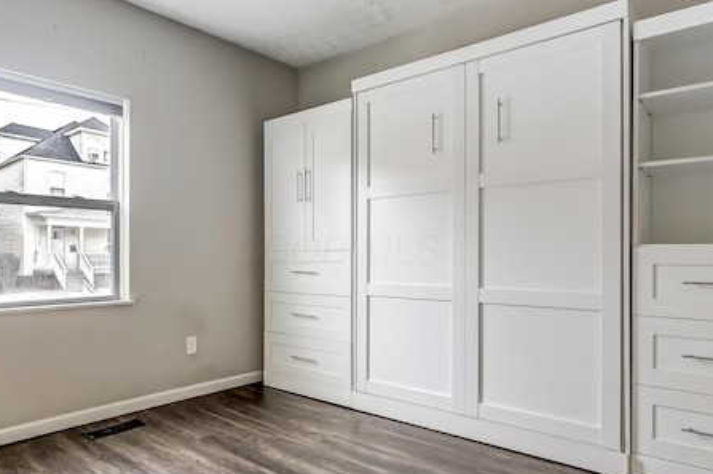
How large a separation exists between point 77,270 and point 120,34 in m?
1.54

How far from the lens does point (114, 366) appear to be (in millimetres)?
3088

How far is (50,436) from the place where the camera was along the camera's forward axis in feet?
8.93

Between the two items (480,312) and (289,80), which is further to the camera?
(289,80)

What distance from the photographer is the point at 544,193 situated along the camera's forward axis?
8.43 ft

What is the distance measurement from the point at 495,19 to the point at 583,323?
2.02m

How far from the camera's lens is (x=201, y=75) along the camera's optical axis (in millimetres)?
3625

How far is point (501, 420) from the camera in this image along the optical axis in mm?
2645

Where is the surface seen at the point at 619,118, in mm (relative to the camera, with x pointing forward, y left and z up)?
(2346, -1208, 541)

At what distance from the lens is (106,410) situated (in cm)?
302

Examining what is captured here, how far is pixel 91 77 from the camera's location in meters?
3.01

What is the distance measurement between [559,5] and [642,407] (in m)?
2.28

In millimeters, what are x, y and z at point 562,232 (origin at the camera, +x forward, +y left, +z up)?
(2513, -1022, 22)

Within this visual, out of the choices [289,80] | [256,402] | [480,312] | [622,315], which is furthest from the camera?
[289,80]

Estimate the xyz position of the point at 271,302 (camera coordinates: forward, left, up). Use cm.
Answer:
(384, 67, -51)

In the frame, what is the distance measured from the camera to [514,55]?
2.67m

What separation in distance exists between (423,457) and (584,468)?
76cm

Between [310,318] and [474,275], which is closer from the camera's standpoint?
[474,275]

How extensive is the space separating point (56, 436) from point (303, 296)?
5.72 ft

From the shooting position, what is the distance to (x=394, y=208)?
3131 mm

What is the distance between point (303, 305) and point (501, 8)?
2400 millimetres

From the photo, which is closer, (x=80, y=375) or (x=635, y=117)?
(x=635, y=117)

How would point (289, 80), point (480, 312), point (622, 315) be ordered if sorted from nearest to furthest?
point (622, 315) < point (480, 312) < point (289, 80)
